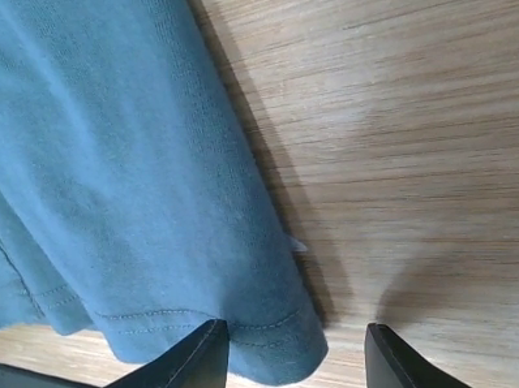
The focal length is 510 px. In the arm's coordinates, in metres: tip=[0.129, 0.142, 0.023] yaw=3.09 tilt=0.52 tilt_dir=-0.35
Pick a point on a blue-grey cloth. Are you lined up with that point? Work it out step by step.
Blue-grey cloth: at (73, 184)
Spot straight below the gripper: (293, 329)
Gap right in the picture ≈ -0.077 m
Gap up in the picture ≈ 0.027 m
Picture right, in the arm's axes = (cos(yaw), sin(yaw)) = (cos(3.09), sin(3.09)) = (-0.999, 0.052)
Picture up, in the arm's axes = (-sin(yaw), cos(yaw)) = (-0.052, -0.999)
Move = gap right × picture right + gap up × picture up = -0.077 × (-0.999, 0.052) + 0.027 × (-0.052, -0.999) = (0.076, -0.031) m
New position = tip + move = (0.129, 0.142) + (0.076, -0.031) = (0.205, 0.111) m
Distance to move = √(0.076² + (-0.031)²) = 0.082 m
Lined up (within 0.02 m)? 0.082 ≥ 0.02, so no
